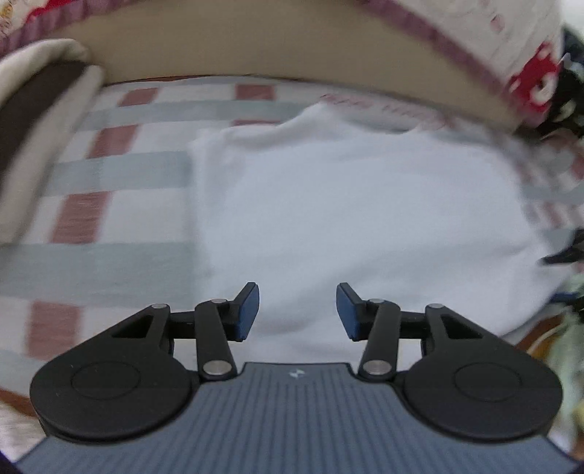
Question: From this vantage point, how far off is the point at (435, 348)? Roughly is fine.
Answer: From where the picture was taken, the point at (435, 348) is about 66 millimeters away.

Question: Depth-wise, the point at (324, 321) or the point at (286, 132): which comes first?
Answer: Out of the point at (324, 321) and the point at (286, 132), closest to the camera is the point at (324, 321).

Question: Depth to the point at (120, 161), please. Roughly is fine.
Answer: Measured from the camera, the point at (120, 161) is 263 millimeters away.

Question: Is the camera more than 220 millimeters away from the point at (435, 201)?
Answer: Yes

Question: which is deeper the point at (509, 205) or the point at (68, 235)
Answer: In this photo, of the point at (509, 205) and the point at (68, 235), the more distant one is the point at (509, 205).

